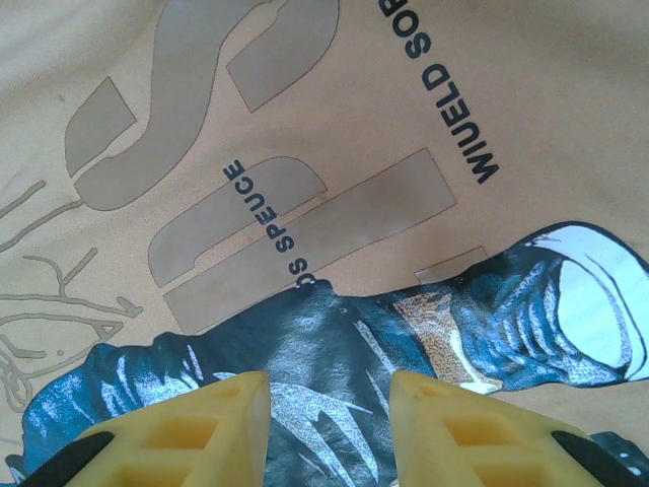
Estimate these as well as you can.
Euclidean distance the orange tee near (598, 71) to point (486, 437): 8.4 cm
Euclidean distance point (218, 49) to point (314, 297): 7.7 cm
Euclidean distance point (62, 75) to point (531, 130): 13.8 cm
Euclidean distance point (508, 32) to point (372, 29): 3.2 cm
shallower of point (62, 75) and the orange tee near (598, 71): The orange tee near (598, 71)
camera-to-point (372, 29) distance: 9.9 cm
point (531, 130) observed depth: 9.6 cm
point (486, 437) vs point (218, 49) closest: Point (486, 437)
